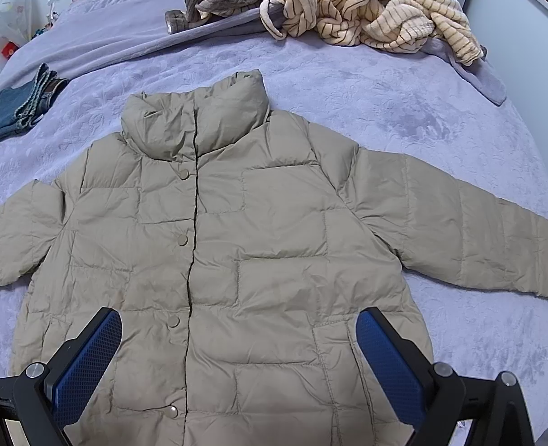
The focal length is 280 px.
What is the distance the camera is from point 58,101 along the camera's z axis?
0.51 meters

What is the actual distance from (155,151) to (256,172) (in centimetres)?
15.4

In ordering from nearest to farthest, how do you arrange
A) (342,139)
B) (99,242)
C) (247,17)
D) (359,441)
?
(359,441)
(99,242)
(342,139)
(247,17)

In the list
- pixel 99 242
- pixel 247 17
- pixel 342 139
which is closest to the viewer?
pixel 99 242

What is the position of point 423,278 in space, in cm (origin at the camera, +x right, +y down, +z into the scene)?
(19.5, 6.8, 31.6)

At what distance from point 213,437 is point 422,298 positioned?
0.29 metres

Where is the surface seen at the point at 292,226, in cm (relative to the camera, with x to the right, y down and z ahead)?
(2.2, 0.4, 32.5)

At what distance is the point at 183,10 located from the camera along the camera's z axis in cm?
61.2

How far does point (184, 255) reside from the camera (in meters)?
0.32

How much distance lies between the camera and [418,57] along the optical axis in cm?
51.2

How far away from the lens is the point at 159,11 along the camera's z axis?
2.061 ft

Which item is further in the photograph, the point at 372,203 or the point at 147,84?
the point at 147,84

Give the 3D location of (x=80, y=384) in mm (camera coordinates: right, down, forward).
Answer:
(-63, 54, 65)

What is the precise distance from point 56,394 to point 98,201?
37.1 cm

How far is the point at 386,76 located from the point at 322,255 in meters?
0.41

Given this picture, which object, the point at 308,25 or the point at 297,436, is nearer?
the point at 297,436

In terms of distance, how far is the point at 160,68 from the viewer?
0.51 metres

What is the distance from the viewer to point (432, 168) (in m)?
0.36

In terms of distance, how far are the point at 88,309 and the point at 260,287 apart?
0.737 feet

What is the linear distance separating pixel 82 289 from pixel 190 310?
157 millimetres

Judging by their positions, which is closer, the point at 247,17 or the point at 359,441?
the point at 359,441

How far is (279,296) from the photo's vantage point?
287mm

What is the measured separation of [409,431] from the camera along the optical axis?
0.21m
